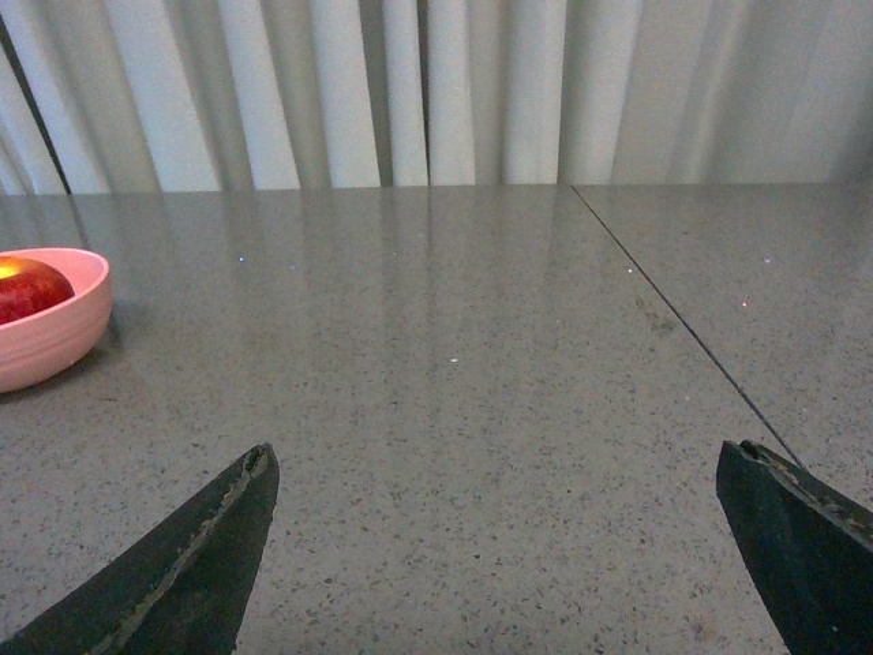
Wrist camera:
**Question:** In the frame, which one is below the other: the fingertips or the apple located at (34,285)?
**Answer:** The fingertips.

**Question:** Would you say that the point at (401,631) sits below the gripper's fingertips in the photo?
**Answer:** Yep.

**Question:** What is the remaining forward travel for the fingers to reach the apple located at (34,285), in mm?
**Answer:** 229

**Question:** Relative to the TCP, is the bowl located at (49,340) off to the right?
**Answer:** Nope.

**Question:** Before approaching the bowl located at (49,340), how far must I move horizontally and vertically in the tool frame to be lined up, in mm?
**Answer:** left: 234 / down: 90

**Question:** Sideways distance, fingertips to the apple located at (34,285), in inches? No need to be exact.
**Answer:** left: 10

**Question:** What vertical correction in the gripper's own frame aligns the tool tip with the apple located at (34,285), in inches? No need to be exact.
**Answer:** down: 3

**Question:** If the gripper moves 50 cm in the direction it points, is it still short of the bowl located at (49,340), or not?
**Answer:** Nope.

